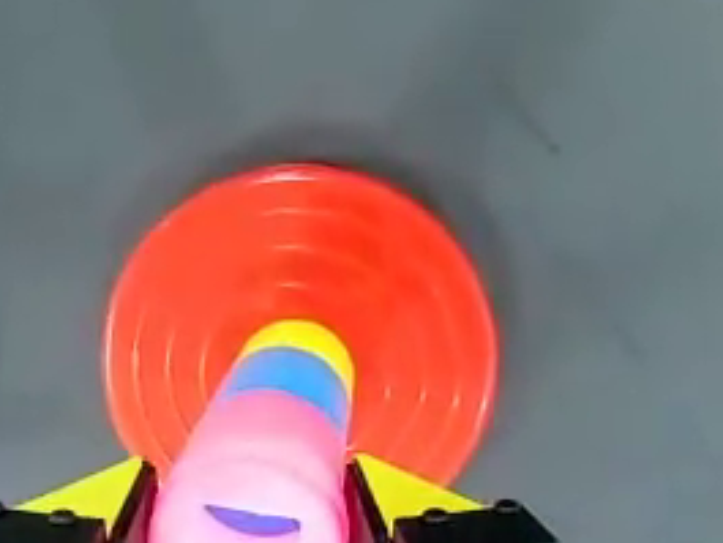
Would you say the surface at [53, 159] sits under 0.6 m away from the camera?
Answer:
Yes.
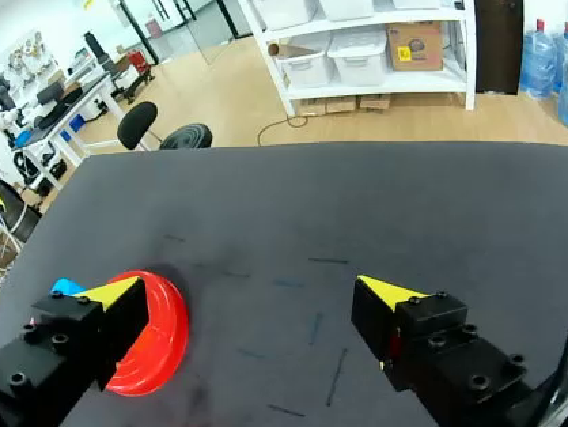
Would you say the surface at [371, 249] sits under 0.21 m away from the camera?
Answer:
No.
